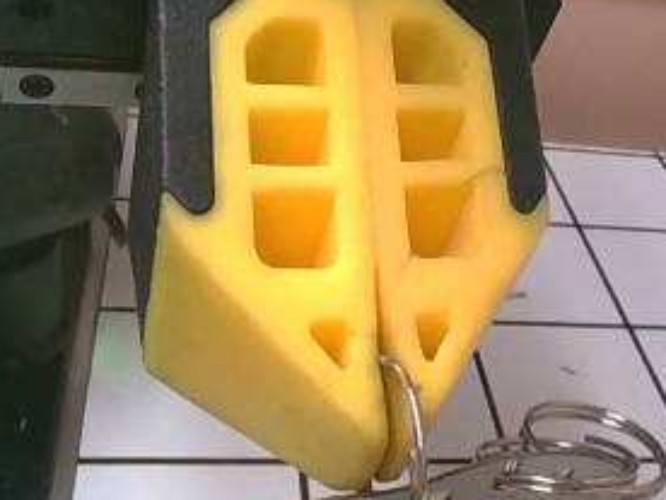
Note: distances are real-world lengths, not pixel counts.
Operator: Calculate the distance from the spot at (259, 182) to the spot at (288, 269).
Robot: It's about 11 mm.
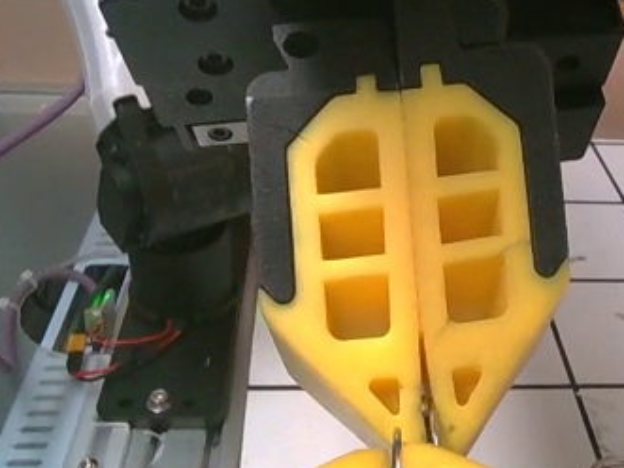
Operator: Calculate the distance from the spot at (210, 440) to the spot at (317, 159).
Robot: It's about 322 mm.
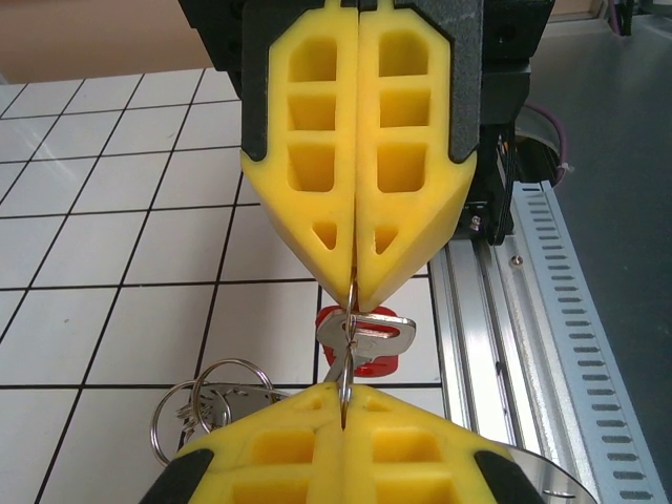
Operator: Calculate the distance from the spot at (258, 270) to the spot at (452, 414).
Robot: It's about 212 mm.
